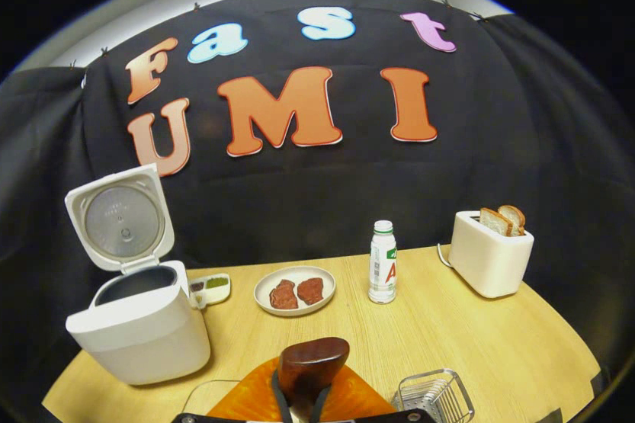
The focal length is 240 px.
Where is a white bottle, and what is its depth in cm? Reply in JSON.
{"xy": [384, 244], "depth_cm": 46.0}
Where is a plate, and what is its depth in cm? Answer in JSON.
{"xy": [296, 273], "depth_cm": 68.6}
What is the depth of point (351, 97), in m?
0.60
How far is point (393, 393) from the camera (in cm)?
27.6
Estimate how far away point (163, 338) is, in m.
0.29
